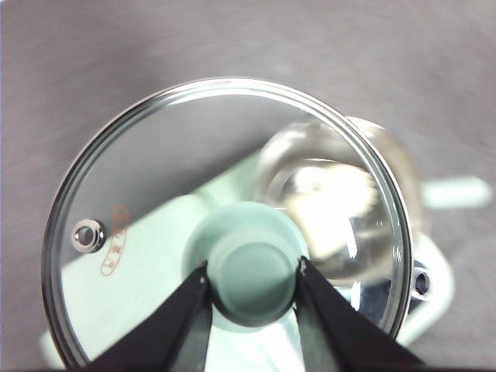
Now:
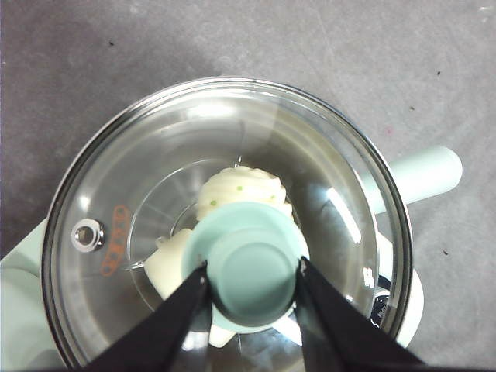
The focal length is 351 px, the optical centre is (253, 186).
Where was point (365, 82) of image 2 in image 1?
[427, 141]
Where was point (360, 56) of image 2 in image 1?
[425, 123]
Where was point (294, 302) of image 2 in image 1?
on the gripper
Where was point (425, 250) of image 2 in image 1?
[458, 268]
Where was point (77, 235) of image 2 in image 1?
moved
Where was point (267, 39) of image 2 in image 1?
[362, 101]
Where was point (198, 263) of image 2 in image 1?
on the gripper
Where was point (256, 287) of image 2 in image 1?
moved
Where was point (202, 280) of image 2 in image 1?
on the gripper
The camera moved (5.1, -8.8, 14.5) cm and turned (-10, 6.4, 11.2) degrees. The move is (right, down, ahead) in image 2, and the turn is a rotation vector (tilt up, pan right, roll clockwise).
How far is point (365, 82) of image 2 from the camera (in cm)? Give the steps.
Same point in image 1: (427, 141)
Lens distortion: small
Corrected for the turn = (427, 141) rotated by (10, -6.4, -11.2) degrees = (370, 51)
Disparity in y = 51 - 82 = -31 px
Pixels from centre = 51 - 186 = -135 px
Depth = (focal length * move down - pixels from centre * move ahead) / disparity = (351 * (-8.8) - (-135) * 14.5) / (-31) = (-3088.8 - (-1957.5)) / (-31) = -1131.3 / (-31) = 36.5 cm
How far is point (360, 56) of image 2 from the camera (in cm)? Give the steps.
Same point in image 1: (425, 123)
Lens distortion: small
Corrected for the turn = (425, 123) rotated by (10, -6.4, -11.2) degrees = (365, 32)
Disparity in y = 32 - 56 = -24 px
Pixels from centre = 32 - 186 = -154 px
Depth = (focal length * move down - pixels from centre * move ahead) / disparity = (351 * (-8.8) - (-154) * 14.5) / (-24) = (-3088.8 - (-2233)) / (-24) = -855.8 / (-24) = 35.7 cm
